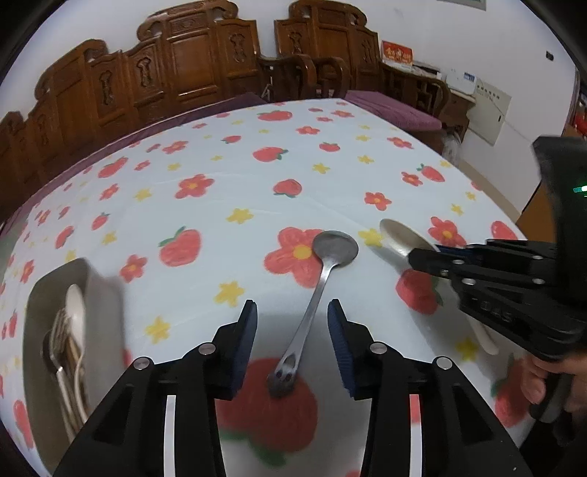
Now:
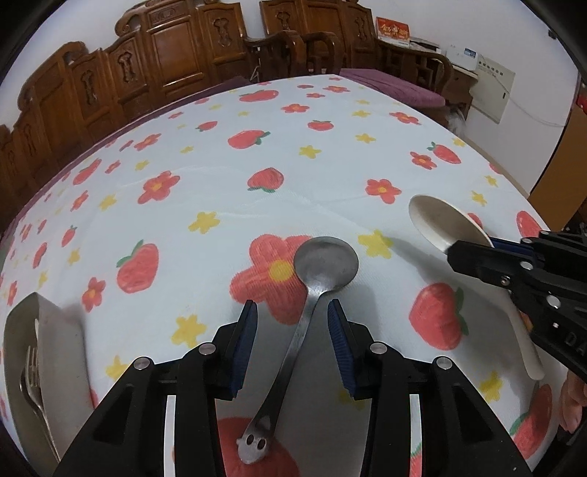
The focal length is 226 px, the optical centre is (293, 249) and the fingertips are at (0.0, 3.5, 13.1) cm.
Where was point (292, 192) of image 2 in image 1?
[309, 198]
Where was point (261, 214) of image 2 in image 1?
[285, 212]
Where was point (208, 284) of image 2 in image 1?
[246, 259]
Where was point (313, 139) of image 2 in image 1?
[324, 158]
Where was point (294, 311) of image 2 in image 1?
[313, 278]
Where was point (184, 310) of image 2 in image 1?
[226, 278]
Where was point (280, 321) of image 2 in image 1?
[302, 285]
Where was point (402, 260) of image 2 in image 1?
[390, 249]
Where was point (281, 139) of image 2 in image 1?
[298, 157]
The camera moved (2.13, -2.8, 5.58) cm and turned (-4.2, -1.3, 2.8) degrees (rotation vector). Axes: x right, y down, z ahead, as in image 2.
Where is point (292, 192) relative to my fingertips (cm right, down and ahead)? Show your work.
In image 1: (309, 198)
Lens distortion: small
Corrected for the turn = (309, 198) rotated by (4.2, 1.3, -2.8) degrees = (312, 179)
Shift in x = 312 - 292 = 20 px
Pixels from centre = 312 - 293 = 19 px
Depth = (focal length * move right - pixels from centre * move ahead) / shift = (226 * 2.13 - 19 * 5.58) / 20 = (481.38 - 106.02) / 20 = 375.36 / 20 = 18.8 cm
Right of the camera ~ -0.1 cm
Down from the camera ~ -4.9 cm
From the fingertips = (right, down, depth) - fingertips = (-0.1, -4.9, 18.8) - (0.0, 3.5, 13.1) = (-0.1, -8.4, 5.7) cm
Is that point where the fingertips would close? no
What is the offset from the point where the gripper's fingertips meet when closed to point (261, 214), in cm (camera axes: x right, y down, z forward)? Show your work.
In image 1: (285, 212)
Lens distortion: small
Corrected for the turn = (285, 212) rotated by (4.2, 1.3, -2.8) degrees = (288, 195)
Shift in x = 288 - 261 = 27 px
Pixels from centre = 288 - 293 = -5 px
Depth = (focal length * move right - pixels from centre * move ahead) / shift = (226 * 2.13 - (-5) * 5.58) / 27 = (481.38 - (-27.9)) / 27 = 509.28 / 27 = 18.9 cm
Right of the camera = (x - centre x) * depth / focal length = (261 - 293) * 18.9 / 226 = -2.7 cm
Down from the camera = (y - centre y) * depth / focal length = (214 - 249) * 18.9 / 226 = -2.9 cm
From the fingertips = (right, down, depth) - fingertips = (-2.7, -2.9, 18.9) - (0.0, 3.5, 13.1) = (-2.7, -6.4, 5.8) cm
Is that point where the fingertips would close? no
